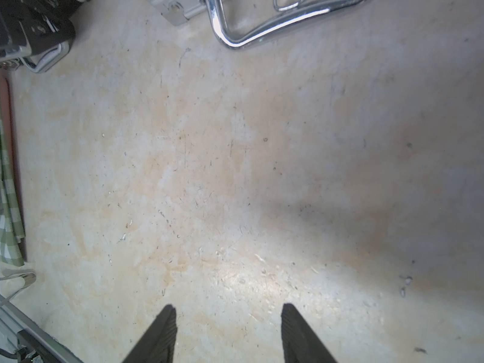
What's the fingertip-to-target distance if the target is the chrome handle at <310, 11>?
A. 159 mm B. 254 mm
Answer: A
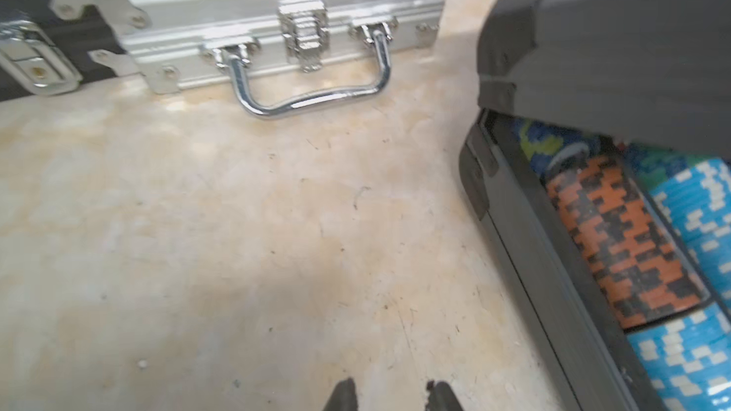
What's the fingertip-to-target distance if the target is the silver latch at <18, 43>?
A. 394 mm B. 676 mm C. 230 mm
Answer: C
